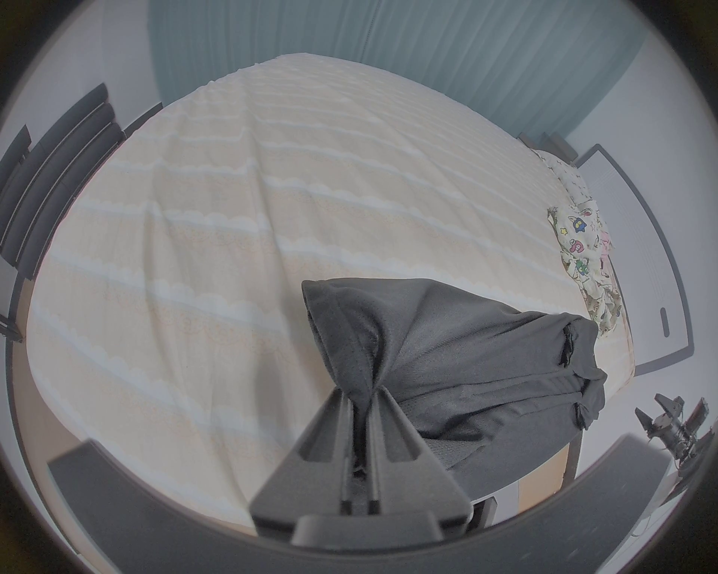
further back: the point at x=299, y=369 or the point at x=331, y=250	point at x=331, y=250
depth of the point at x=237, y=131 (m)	0.202
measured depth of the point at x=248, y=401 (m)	0.109
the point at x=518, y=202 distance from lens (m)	0.347
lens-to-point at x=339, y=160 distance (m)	0.221
